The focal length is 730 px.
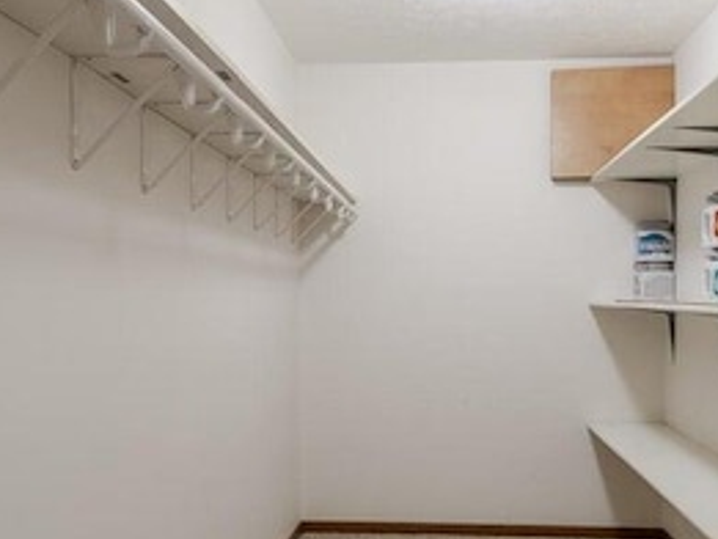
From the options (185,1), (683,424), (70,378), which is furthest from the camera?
(683,424)

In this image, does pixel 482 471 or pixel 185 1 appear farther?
pixel 482 471

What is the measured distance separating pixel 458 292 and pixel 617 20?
133cm

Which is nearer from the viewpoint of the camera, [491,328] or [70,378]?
[70,378]

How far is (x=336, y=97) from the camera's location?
11.8 ft

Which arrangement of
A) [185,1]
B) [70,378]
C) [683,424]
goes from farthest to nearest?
[683,424], [185,1], [70,378]

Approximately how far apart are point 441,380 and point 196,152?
183 cm

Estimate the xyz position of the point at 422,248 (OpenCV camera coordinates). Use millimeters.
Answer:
(306, -80, 3496)

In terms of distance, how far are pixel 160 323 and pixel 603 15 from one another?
85.9 inches

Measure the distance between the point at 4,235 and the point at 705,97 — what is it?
66.7 inches

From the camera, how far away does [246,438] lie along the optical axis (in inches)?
102

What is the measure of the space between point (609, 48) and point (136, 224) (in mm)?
2492

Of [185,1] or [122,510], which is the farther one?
[185,1]

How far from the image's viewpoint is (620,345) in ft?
11.0

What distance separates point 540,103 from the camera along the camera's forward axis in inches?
137

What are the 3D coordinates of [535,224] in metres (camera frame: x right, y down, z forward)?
(0.83, -0.20, 3.44)

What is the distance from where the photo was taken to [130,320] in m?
1.65

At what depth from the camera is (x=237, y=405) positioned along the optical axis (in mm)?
2496

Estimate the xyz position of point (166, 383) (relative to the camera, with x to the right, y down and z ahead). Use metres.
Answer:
(-0.48, 0.30, 1.85)

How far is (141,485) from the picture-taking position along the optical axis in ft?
5.51

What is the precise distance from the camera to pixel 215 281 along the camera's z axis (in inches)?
89.8

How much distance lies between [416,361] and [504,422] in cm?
51

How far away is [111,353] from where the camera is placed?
61.1 inches
